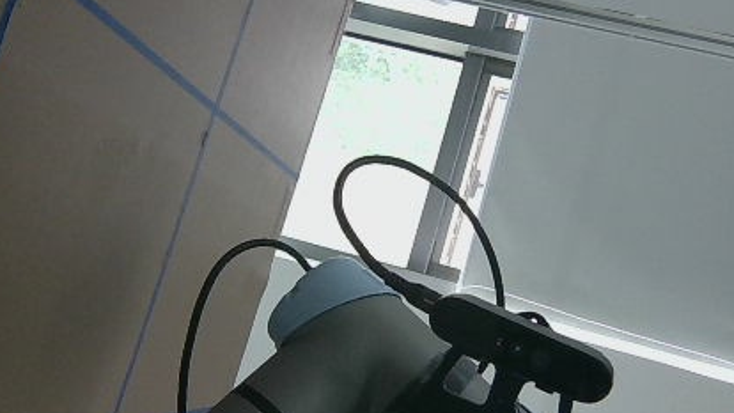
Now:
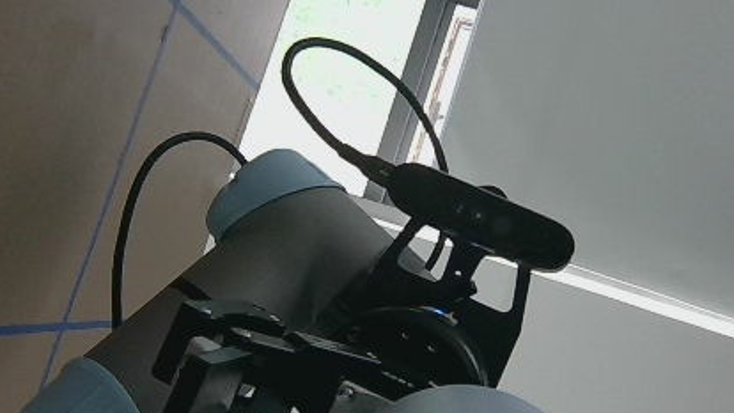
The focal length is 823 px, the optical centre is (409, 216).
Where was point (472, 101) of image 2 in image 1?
[511, 171]
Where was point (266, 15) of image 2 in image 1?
[303, 108]
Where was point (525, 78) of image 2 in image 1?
[563, 146]
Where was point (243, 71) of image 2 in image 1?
[282, 164]
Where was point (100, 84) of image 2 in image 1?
[143, 193]
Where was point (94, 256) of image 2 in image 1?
[141, 355]
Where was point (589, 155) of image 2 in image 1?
[631, 219]
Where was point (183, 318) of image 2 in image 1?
moved
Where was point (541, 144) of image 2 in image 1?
[582, 210]
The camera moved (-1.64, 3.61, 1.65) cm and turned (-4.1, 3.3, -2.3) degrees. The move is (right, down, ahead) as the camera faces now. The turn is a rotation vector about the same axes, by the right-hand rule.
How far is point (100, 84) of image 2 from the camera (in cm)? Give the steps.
Same point in image 1: (143, 193)
Lens distortion: small
With the camera's turn undone = (143, 193) rotated by (4.1, -3.3, 2.3) degrees = (90, 121)
Disparity in y = 121 − 84 = 37 px
Pixels from centre = 121 − 216 = -95 px
Depth = (focal length × move down − pixels from centre × move ahead) / disparity = (823 × 3.61 − (-95) × 1.65) / 37 = (2971.03 − (-156.75)) / 37 = 3127.78 / 37 = 84.5 cm
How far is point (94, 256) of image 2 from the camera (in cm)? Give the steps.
Same point in image 1: (141, 355)
Lens distortion: small
With the camera's turn undone = (141, 355) rotated by (4.1, -3.3, 2.3) degrees = (86, 285)
Disparity in y = 285 − 256 = 29 px
Pixels from centre = 285 − 216 = 69 px
Depth = (focal length × move down − pixels from centre × move ahead) / disparity = (823 × 3.61 − 69 × 1.65) / 29 = (2971.03 − 113.85) / 29 = 2857.18 / 29 = 98.5 cm
